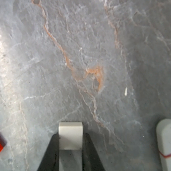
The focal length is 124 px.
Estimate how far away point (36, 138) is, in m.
0.098
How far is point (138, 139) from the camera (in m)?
0.097
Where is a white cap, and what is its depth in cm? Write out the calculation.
Location: (70, 134)
Endpoints: (58, 136), (82, 136)
Size in pixels = 82 - 58 = 24 px
Physical size: about 1.8 cm
Depth = focal length * physical size / size in pixels = 124 * 1.8 / 24 = 9.3 cm
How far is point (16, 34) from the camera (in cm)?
9.5
